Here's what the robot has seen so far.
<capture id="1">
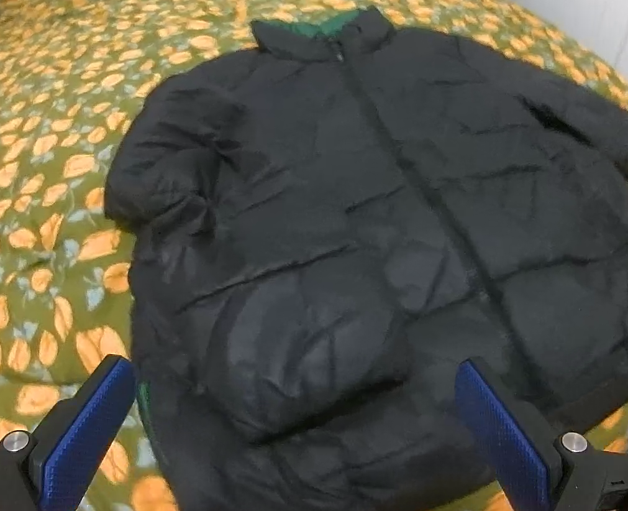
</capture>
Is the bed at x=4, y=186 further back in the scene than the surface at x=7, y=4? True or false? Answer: False
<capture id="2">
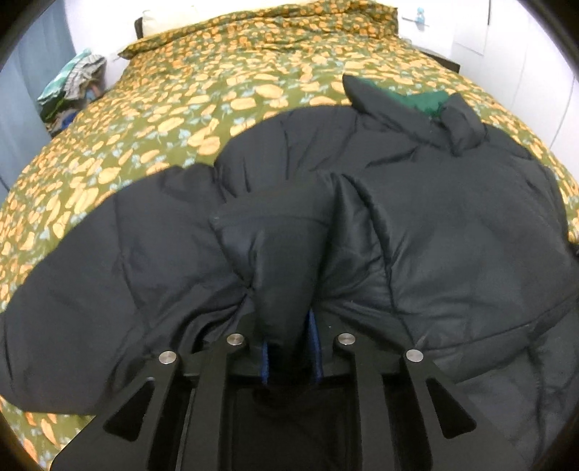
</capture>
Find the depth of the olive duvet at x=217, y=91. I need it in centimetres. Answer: 33.8
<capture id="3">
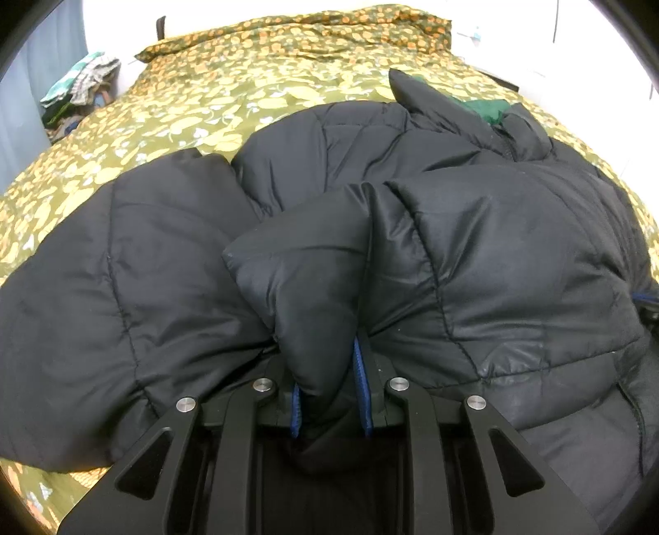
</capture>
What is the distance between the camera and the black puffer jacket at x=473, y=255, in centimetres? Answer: 10.1
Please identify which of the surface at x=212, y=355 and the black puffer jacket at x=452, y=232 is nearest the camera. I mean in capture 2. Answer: surface at x=212, y=355
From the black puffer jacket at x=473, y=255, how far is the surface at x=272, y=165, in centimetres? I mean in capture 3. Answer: 13.2
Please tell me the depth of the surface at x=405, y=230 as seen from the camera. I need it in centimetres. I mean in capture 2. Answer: 12.9
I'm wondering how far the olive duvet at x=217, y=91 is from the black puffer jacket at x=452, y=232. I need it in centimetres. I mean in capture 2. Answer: 42.6
